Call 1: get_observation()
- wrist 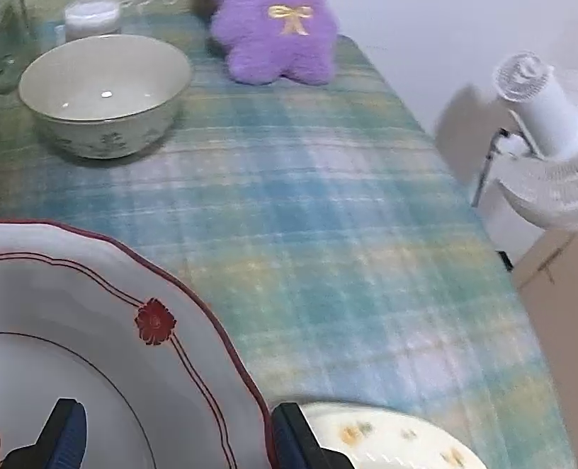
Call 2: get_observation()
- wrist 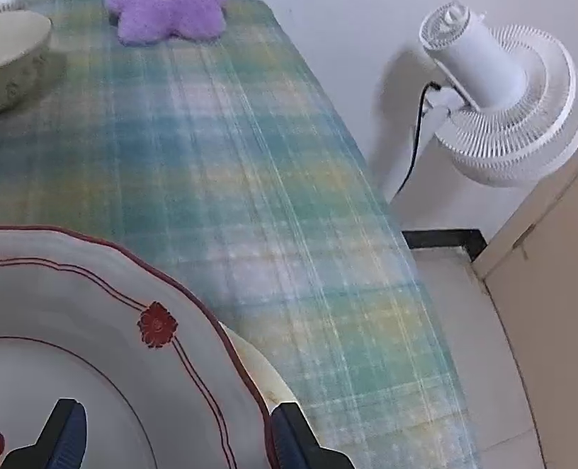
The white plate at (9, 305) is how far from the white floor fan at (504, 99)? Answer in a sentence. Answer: Taking depth into account, the white floor fan at (504, 99) and the white plate at (9, 305) are 26 inches apart.
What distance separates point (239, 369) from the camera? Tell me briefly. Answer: The range from the camera to point (239, 369) is 4 inches.
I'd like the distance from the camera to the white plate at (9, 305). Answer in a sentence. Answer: Judging by eye, the white plate at (9, 305) is 5 inches from the camera.
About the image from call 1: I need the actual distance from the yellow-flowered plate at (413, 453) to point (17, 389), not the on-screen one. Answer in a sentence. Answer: Taking depth into account, the yellow-flowered plate at (413, 453) and point (17, 389) are 7 inches apart.
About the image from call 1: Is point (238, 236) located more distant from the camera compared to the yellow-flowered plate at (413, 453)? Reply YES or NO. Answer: YES.
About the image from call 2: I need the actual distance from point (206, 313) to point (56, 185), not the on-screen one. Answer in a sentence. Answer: In the real scene, point (206, 313) and point (56, 185) are separated by 9 inches, point to point.
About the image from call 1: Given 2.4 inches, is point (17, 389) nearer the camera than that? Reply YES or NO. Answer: NO.
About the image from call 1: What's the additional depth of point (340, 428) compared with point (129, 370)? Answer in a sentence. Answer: Point (340, 428) sits deeper in the scene than point (129, 370), by 3 inches.
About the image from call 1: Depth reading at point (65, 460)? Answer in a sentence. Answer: Relative to the camera, point (65, 460) sits at a depth of 3 inches.
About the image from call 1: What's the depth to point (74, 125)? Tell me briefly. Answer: Along the camera's viewing axis, point (74, 125) is 10 inches out.
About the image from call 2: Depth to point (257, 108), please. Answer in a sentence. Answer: The estimated depth of point (257, 108) from the camera is 15 inches.
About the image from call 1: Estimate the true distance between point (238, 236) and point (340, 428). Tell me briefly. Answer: The distance of point (238, 236) from point (340, 428) is about 6 inches.
